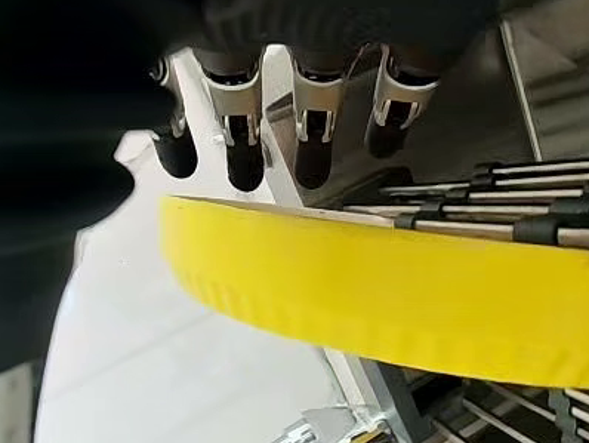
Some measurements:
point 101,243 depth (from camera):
413 millimeters
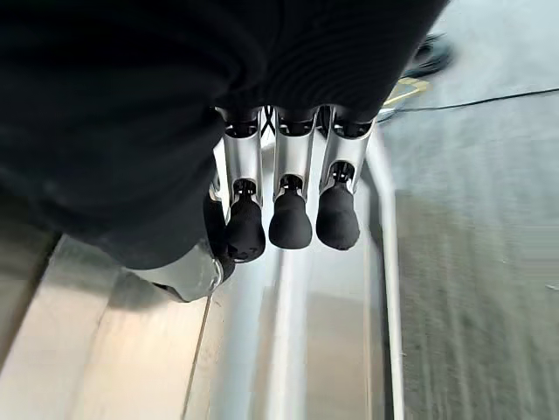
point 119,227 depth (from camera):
67 millimeters
